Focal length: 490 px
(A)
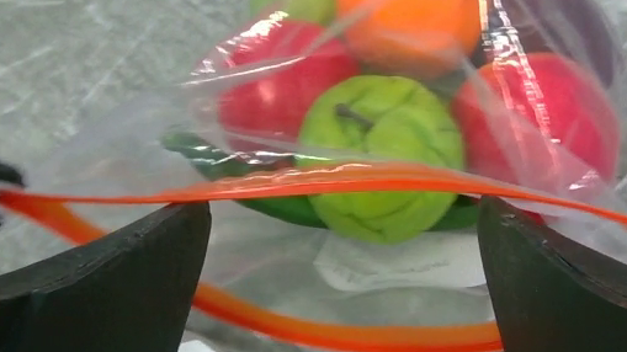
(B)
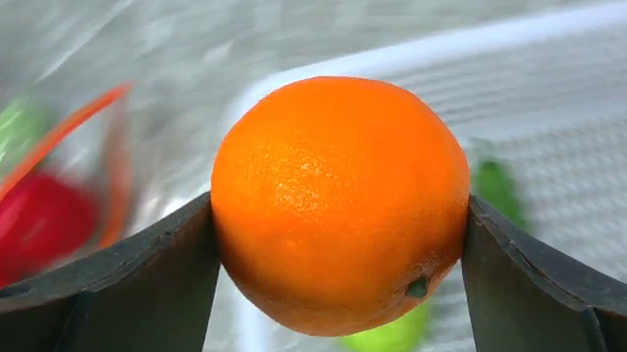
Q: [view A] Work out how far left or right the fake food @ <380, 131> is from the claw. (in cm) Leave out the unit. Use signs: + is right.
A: 1.3
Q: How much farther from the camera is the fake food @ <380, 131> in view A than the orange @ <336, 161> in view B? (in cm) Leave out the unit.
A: 6.8
